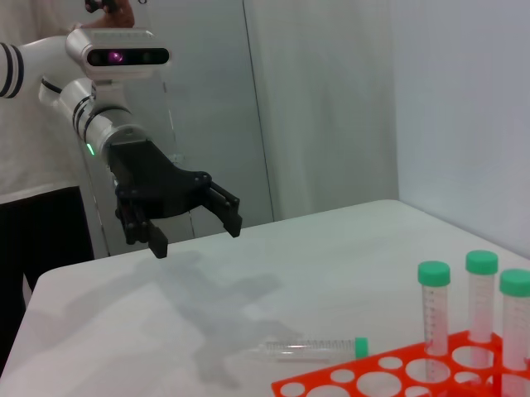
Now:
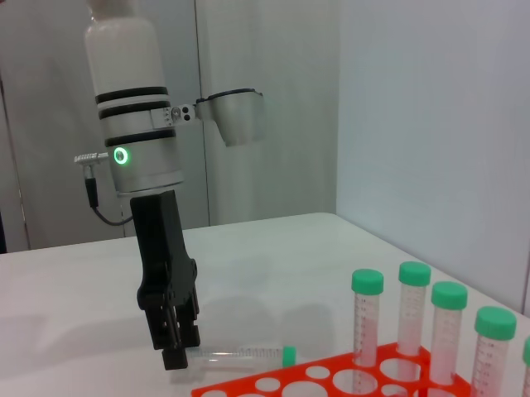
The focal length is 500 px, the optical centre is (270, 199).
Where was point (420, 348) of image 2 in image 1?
[492, 335]
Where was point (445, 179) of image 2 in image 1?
[510, 159]
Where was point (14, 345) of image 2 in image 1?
[107, 345]
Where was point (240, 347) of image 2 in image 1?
[313, 339]
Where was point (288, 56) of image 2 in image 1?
[338, 45]
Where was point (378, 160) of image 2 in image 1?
[438, 143]
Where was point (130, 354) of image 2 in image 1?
[211, 349]
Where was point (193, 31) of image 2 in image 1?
[242, 29]
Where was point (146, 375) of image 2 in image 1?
[227, 369]
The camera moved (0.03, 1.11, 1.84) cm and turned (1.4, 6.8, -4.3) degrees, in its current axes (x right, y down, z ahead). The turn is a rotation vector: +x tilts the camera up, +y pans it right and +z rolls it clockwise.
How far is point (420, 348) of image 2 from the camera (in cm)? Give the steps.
Match in image 1: (492, 335)
Lens distortion: small
Without the rotation = (492, 335) rotated by (-1.4, -6.8, 4.3) degrees = (415, 356)
Disparity in y = 356 - 348 = 8 px, too small to triangulate
Depth ~ 38.6 cm
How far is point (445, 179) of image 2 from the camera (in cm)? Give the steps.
Match in image 1: (510, 159)
Lens distortion: small
Without the rotation = (510, 159) rotated by (-1.4, -6.8, 4.3) degrees = (442, 188)
Disparity in y = 188 - 179 = 9 px, too small to triangulate
Depth ~ 64.8 cm
